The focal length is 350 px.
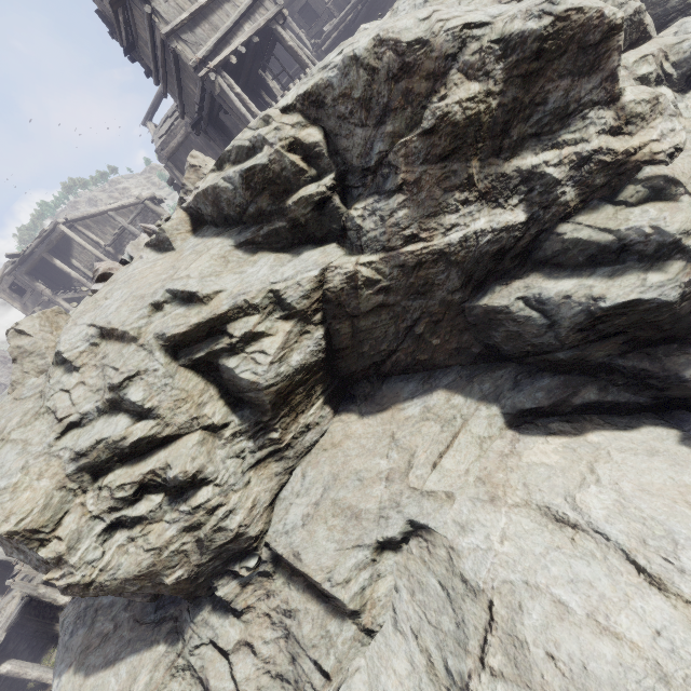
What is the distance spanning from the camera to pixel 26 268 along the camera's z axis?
2441 centimetres

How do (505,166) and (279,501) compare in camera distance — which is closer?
(505,166)

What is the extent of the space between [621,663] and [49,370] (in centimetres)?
731

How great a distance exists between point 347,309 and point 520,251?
237cm

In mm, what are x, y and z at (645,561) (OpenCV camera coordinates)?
(2630, 1900, 3033)

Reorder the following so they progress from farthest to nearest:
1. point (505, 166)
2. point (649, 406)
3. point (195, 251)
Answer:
point (195, 251) → point (649, 406) → point (505, 166)

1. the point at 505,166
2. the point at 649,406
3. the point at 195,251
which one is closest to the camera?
the point at 505,166

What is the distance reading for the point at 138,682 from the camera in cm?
522

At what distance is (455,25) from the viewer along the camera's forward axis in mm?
3660

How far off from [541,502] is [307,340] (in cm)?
345

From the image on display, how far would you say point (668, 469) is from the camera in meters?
3.66

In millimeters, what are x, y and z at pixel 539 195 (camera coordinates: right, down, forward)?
(2309, -1782, 4117)

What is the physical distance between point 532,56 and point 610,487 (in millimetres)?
4610

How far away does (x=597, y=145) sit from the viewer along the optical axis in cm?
389

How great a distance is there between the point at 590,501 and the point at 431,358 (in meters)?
2.58

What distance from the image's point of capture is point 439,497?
4395mm

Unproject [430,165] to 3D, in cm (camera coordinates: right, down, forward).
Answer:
(102, -216, 414)

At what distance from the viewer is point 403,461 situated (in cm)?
486

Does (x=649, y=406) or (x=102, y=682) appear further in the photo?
(x=102, y=682)

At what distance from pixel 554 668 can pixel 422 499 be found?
1894 millimetres

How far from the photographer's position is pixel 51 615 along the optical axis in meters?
15.0

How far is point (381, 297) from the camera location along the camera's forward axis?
4746 millimetres

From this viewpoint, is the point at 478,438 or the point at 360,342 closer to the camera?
the point at 478,438
